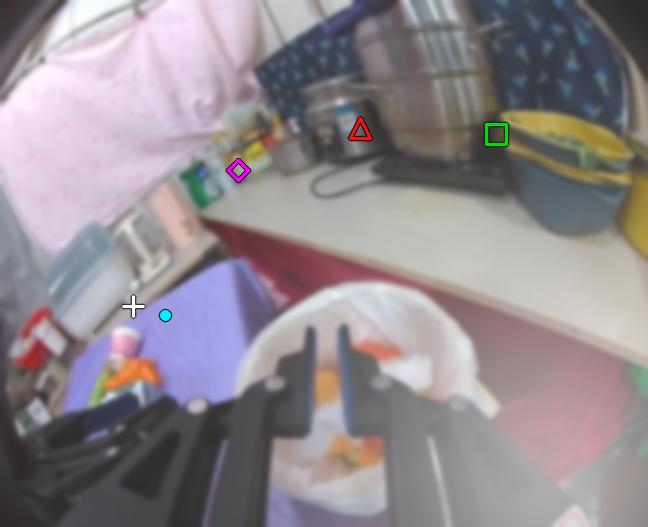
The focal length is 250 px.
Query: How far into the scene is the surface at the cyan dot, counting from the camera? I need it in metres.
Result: Relative to the camera, the surface at the cyan dot sits at a depth of 0.476 m.
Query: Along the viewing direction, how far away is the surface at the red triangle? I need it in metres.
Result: The surface at the red triangle has a depth from the camera of 0.588 m.
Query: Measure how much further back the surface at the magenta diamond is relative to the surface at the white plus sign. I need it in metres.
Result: From the viewpoint, the surface at the magenta diamond is farther than the surface at the white plus sign by approximately 0.332 m.
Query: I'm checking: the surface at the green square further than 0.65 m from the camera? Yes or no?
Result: No
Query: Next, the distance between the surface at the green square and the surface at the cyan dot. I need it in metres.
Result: The distance of the surface at the green square from the surface at the cyan dot is about 0.770 m.
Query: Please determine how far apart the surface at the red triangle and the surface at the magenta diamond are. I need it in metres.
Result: Straight-line distance, the surface at the red triangle to the surface at the magenta diamond: 0.616 m.
